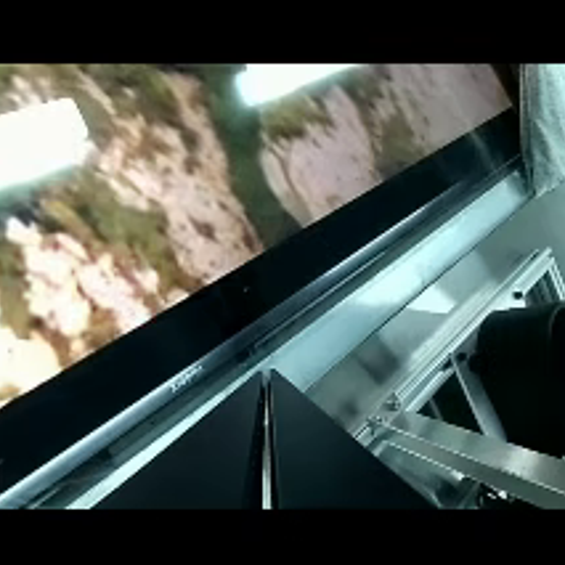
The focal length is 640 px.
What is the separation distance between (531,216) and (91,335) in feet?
1.80

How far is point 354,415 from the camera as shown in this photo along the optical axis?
51.2cm

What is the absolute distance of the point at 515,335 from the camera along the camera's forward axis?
57.8 centimetres

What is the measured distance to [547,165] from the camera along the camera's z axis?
737 mm

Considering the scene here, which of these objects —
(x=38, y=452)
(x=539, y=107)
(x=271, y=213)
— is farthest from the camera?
(x=539, y=107)

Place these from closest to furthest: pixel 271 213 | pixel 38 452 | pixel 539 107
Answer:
pixel 38 452 < pixel 271 213 < pixel 539 107

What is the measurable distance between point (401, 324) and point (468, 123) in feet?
0.88

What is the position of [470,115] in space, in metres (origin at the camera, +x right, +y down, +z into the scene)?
(0.205, -0.183, 0.706)

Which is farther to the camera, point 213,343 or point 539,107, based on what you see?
point 539,107

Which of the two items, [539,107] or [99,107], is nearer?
[99,107]

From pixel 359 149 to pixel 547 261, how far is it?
28.4cm

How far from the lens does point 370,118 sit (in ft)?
1.98

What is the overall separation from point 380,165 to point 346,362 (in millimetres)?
200

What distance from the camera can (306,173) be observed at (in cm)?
54.1

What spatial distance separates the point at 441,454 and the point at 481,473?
0.04 m

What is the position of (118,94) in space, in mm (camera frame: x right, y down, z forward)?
(-111, -128, 431)

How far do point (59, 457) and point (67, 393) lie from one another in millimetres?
38

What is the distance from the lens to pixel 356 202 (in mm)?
580

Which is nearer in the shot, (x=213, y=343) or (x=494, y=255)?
(x=213, y=343)

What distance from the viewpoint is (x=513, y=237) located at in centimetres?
71.6

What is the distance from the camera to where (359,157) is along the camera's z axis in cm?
58.6

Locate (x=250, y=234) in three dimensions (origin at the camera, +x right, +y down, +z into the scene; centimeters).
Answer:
(-2.5, -3.7, 49.4)

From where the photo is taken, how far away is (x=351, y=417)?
0.51 m
